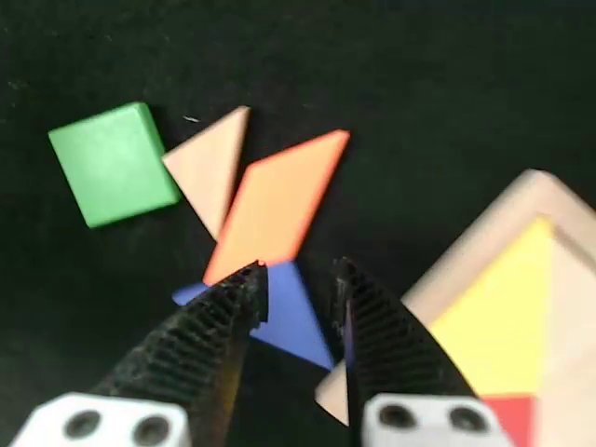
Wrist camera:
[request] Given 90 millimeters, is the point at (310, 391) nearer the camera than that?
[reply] No
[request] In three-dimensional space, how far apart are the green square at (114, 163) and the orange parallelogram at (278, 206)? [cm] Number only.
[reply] 5.9
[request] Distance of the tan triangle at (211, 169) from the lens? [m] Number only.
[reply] 0.149
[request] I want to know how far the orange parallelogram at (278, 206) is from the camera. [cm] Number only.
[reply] 15.3
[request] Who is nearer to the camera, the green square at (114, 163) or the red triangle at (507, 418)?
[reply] green square
